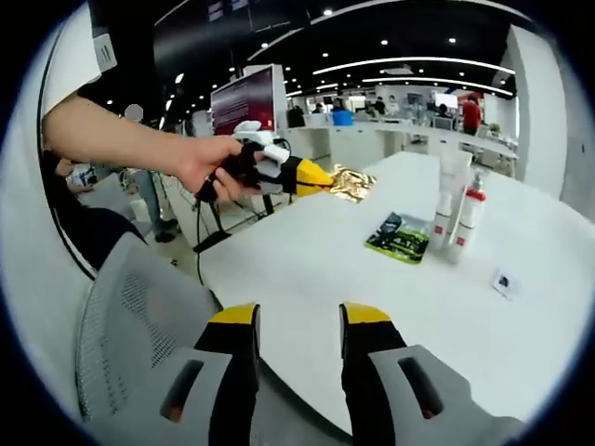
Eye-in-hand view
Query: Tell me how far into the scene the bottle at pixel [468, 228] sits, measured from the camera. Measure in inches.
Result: 8.7 in
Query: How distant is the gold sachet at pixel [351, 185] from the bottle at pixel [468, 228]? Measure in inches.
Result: 8.0 in
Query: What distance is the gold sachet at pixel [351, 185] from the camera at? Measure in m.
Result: 0.241 m
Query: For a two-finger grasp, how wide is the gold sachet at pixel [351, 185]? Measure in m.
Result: 0.047 m
